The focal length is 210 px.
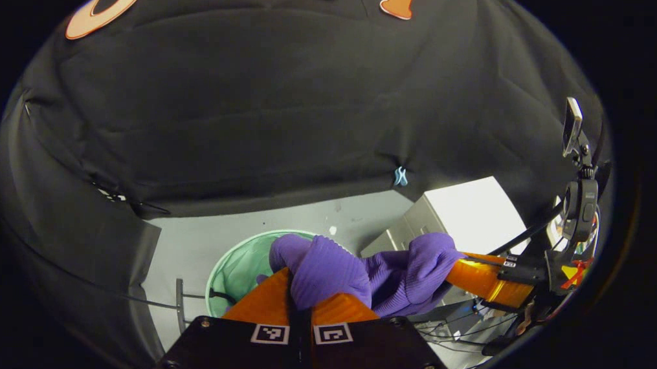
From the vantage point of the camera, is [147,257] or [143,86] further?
[147,257]

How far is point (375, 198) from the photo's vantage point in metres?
1.231

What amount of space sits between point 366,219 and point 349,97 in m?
0.740

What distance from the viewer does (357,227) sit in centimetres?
104.8

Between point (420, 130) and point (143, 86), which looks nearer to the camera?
point (143, 86)

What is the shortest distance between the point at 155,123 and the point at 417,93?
33.85 inches

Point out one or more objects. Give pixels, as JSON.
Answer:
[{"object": "purple ribbed garment", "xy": [354, 270]}, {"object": "green mesh hamper", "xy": [237, 267]}]

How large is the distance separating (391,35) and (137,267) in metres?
1.303

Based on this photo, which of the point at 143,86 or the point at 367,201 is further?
the point at 367,201

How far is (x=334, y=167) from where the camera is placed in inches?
34.78

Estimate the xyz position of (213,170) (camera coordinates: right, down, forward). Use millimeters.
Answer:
(-412, -57, 663)

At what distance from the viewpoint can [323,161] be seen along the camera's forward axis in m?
0.827

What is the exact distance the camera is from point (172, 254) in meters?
0.650

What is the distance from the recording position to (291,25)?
36.0cm

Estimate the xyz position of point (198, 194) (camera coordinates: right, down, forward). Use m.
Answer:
(-0.535, 0.053, 0.734)

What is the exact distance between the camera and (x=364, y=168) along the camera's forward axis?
947 mm

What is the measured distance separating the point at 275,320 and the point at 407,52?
0.709 metres

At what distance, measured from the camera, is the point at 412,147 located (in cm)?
84.0
